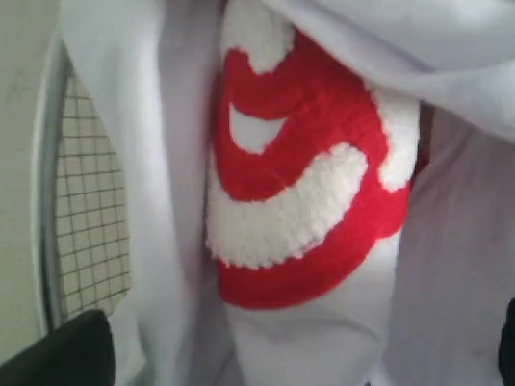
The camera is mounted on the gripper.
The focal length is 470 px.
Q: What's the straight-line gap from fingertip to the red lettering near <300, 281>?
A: Approx. 1.8 centimeters.
